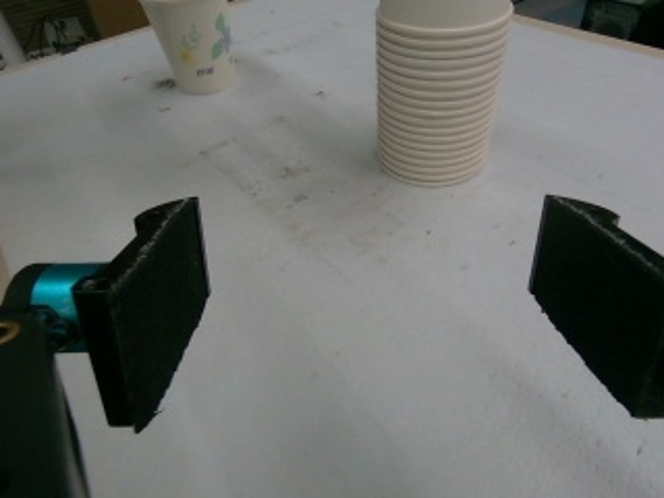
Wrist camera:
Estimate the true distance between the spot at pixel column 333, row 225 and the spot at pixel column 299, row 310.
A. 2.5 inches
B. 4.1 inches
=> A
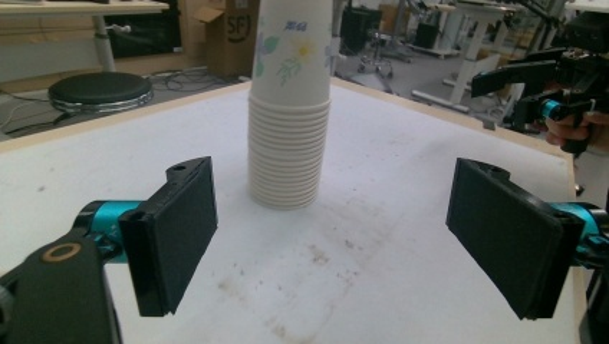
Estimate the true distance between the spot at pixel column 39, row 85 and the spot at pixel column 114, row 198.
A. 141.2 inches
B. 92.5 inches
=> B
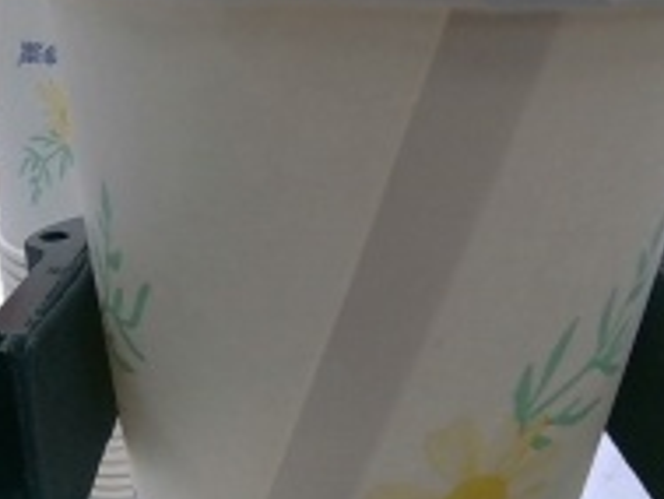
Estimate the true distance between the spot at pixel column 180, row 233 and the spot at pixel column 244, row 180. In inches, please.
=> 0.3 inches
